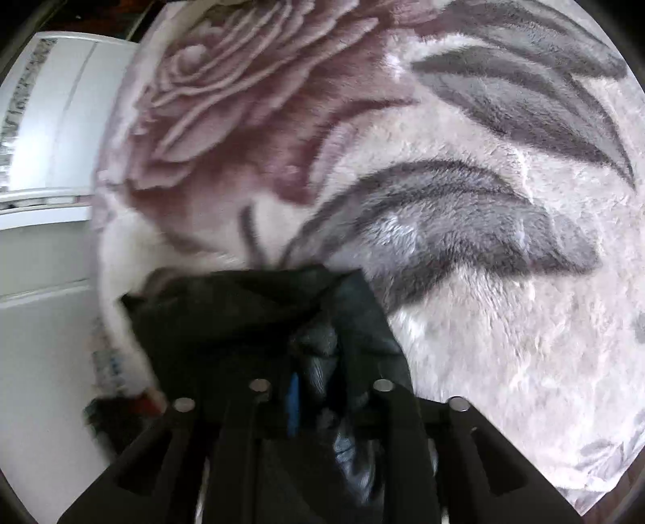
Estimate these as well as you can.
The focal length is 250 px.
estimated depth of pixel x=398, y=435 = 54 mm.
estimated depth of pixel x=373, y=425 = 65 mm.
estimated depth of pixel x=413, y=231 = 143 mm.
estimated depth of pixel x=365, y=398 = 73 mm.
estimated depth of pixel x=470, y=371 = 126 mm.
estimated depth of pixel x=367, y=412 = 69 mm.
